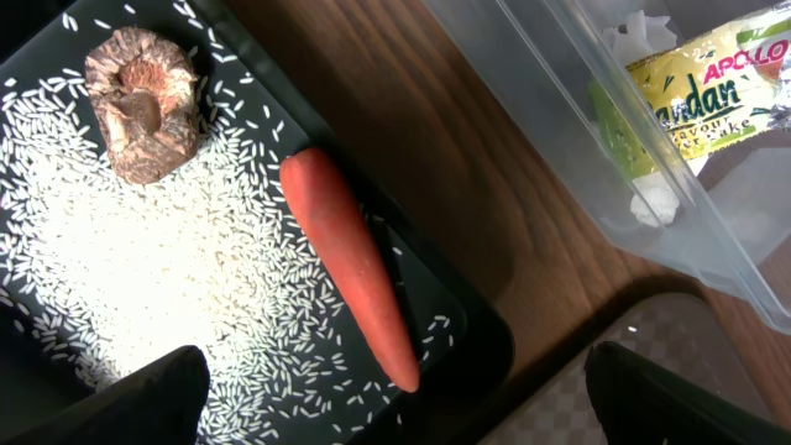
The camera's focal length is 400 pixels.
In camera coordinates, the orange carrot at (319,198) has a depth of 18 cm.
